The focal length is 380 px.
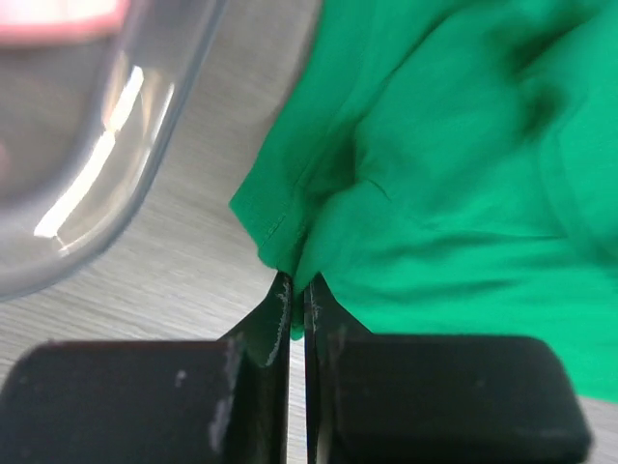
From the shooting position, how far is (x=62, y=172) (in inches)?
5.66

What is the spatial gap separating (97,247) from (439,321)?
15.9 cm

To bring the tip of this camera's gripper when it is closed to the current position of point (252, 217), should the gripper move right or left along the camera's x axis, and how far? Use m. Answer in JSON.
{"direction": "left", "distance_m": 0.021}

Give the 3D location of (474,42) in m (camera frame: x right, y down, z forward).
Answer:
(0.064, -0.075, 0.146)

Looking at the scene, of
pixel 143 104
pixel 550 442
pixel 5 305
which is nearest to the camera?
pixel 550 442

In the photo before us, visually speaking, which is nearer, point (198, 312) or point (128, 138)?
point (128, 138)

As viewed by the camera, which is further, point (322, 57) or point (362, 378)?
point (322, 57)

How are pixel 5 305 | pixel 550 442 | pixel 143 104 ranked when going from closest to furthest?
1. pixel 550 442
2. pixel 143 104
3. pixel 5 305

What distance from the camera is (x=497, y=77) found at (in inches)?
5.97

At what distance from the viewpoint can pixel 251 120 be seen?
14.7 cm

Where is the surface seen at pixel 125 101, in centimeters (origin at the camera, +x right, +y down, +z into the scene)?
(-6.8, -4.9, 13.8)

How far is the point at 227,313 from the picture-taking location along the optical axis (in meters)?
0.177

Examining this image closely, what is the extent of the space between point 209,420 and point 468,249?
0.529 ft

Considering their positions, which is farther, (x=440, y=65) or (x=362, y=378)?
(x=440, y=65)

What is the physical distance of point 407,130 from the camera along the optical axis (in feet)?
0.498

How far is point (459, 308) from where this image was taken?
0.182m

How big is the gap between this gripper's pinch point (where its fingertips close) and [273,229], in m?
0.026

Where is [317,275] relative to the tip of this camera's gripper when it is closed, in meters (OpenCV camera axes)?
(0.006, -0.003, -0.007)

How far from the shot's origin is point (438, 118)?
15.2cm

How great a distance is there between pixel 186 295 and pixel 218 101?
0.085 meters

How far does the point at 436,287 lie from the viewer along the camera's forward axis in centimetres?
17.5

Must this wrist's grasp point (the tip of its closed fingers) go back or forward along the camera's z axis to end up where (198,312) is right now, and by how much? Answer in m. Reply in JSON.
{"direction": "forward", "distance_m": 0.025}

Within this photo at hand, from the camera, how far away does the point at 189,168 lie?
0.493ft

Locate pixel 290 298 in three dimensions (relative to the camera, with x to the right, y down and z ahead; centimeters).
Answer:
(-0.6, 1.9, 11.5)

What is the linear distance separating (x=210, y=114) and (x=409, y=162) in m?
0.082

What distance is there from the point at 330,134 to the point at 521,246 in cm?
10.4

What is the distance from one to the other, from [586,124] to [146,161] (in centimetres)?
18.3
